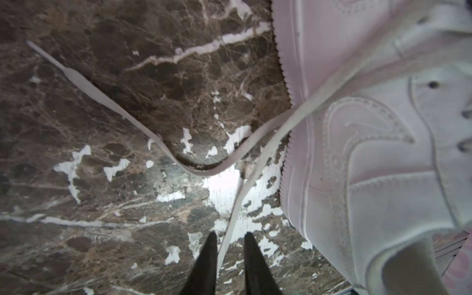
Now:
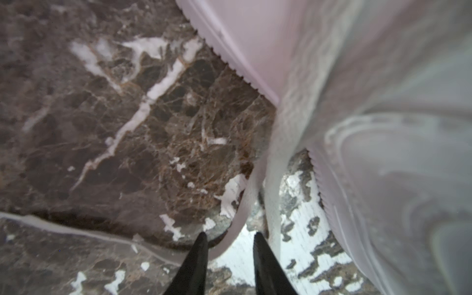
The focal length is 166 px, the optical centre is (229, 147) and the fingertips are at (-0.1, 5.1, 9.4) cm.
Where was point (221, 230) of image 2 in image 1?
[218, 160]
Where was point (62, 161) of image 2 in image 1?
[132, 42]
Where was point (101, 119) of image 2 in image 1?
[182, 31]
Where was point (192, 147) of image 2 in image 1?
[230, 90]
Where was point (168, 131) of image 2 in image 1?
[222, 70]
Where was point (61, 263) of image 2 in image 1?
[74, 129]
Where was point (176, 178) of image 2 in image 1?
[209, 106]
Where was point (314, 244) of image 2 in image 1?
[266, 195]
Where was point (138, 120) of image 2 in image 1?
[206, 49]
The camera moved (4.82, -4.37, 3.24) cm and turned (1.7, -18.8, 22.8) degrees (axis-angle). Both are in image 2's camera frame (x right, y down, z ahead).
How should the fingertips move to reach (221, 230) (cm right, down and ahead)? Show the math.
Match in image 1: (218, 160)
Lens distortion: small
Without the rotation = (218, 160) rotated by (-1.7, 18.8, -22.8) degrees = (279, 158)
Disparity in y = 158 - 230 = -72 px
Pixels from centre = 158 - 147 = 11 px
Depth = (focal length * move down - pixels from centre * move ahead) / disparity = (166 * (-4.37) - 11 * 3.24) / (-72) = (-725.42 - 35.64) / (-72) = -761.06 / (-72) = 10.6 cm
Right of the camera ~ -0.5 cm
Down from the camera ~ 5.0 cm
From the fingertips = (right, down, depth) - fingertips = (-0.5, 5.0, 10.6) - (-0.1, 5.1, 9.4) = (-0.4, -0.1, 1.2) cm
Is that point where the fingertips would close? maybe
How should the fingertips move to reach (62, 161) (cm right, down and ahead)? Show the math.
Match in image 1: (132, 42)
Lens distortion: small
Without the rotation = (132, 42) rotated by (-1.7, 18.8, -22.8) degrees = (169, 92)
Disparity in x = 169 - 62 = 107 px
Pixels from centre = 169 - 229 = -60 px
Depth = (focal length * move right - pixels from centre * move ahead) / disparity = (166 * 4.82 - (-60) * 3.24) / 107 = (800.12 - (-194.4)) / 107 = 994.52 / 107 = 9.3 cm
Right of the camera = (x - centre x) * depth / focal length = (62 - 229) * 9.3 / 166 = -9.4 cm
Down from the camera = (y - centre y) * depth / focal length = (161 - 147) * 9.3 / 166 = 0.8 cm
From the fingertips = (right, down, depth) - fingertips = (-9.4, 0.8, 9.3) - (-0.1, 5.1, 9.4) = (-9.3, -4.3, -0.1) cm
Is that point where the fingertips would close? no
